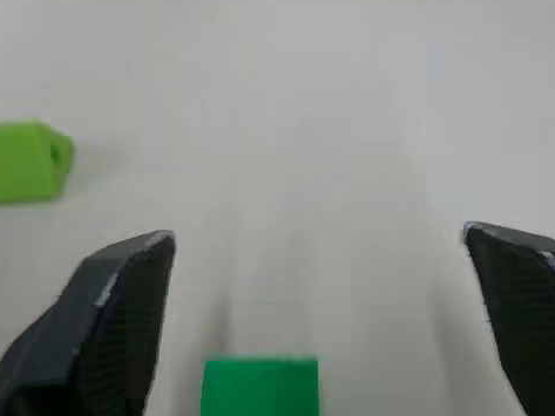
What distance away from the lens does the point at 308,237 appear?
161 millimetres

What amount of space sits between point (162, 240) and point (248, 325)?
2.22 inches

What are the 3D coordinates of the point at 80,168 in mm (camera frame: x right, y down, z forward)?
(-83, -17, 191)

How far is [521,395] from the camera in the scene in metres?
0.08

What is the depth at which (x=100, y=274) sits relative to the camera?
0.07m

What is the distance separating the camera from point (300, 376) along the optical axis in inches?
4.40

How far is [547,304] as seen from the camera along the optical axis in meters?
0.07

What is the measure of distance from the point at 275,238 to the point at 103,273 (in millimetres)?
95

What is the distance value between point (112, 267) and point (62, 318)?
0.01 m

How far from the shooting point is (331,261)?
153 mm

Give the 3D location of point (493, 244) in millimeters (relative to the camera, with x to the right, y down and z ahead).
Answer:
(42, 7, 88)

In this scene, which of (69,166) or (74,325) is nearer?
(74,325)

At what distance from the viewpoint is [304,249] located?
0.518 ft

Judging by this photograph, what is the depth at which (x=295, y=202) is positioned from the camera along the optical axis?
0.17 metres

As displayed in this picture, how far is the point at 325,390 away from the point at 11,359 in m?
0.09

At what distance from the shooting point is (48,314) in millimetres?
64

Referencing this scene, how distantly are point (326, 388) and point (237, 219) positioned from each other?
68 mm

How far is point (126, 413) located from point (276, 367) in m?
0.05

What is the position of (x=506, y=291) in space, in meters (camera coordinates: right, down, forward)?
(0.043, 0.015, 0.085)
